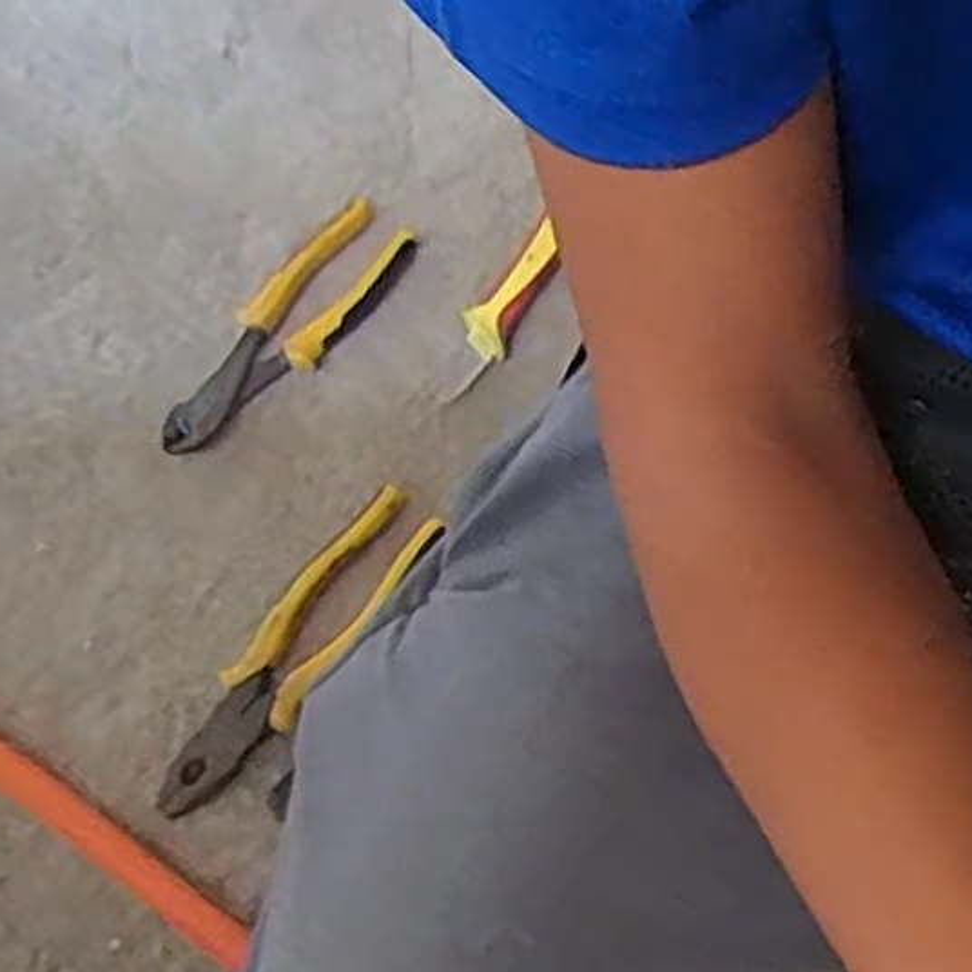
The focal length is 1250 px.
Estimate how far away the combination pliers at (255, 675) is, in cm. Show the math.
Edge pixels: (405, 494), (162, 815)
Actual size across the view ≈ 22.8 cm
Size in pixels = √((405 − 162)² + (815 − 494)²) = 403 px
Distance = focal length × actual size ÷ size in pixels = 1250 × 22.8 ÷ 403 = 70.7 cm
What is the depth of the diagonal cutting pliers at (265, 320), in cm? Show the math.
Edge pixels: (398, 231), (185, 453)
Actual size across the view ≈ 19.3 cm
Size in pixels = √((398 − 185)² + (453 − 231)²) = 308 px
Distance = focal length × actual size ÷ size in pixels = 1250 × 19.3 ÷ 308 = 78.3 cm
